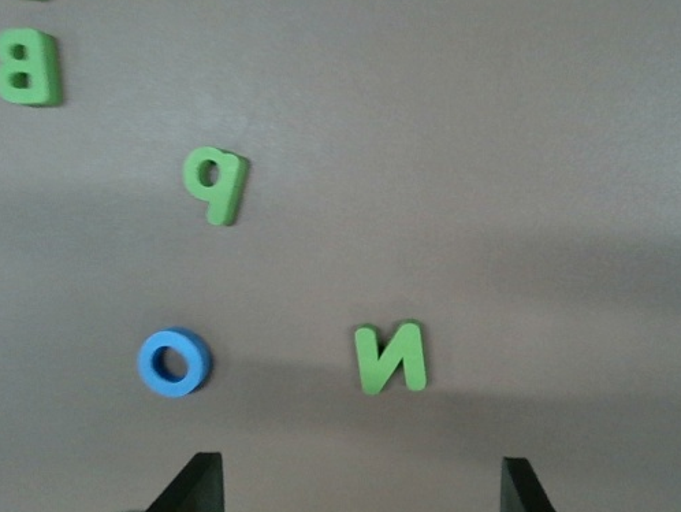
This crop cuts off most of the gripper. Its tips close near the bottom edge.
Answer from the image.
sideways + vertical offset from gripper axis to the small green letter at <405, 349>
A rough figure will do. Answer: 1 inch to the right, then 1 inch up.
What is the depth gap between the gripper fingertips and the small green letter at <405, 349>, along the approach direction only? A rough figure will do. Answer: 3 inches.
